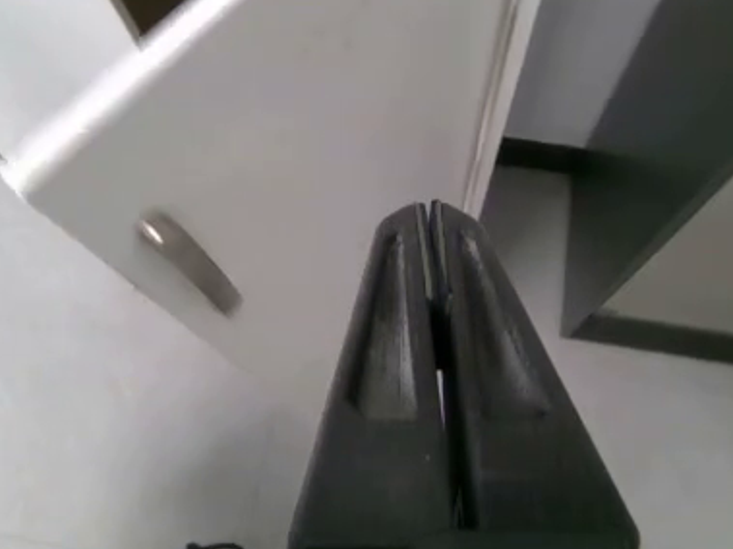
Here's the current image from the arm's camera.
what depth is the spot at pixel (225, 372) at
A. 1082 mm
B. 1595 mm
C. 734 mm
A

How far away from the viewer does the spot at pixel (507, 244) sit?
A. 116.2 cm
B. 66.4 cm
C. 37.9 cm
A

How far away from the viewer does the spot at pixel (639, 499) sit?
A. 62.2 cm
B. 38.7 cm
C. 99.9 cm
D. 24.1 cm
C

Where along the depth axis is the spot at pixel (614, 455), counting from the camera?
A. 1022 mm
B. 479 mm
A

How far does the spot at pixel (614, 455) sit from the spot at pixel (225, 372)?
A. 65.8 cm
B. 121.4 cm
A

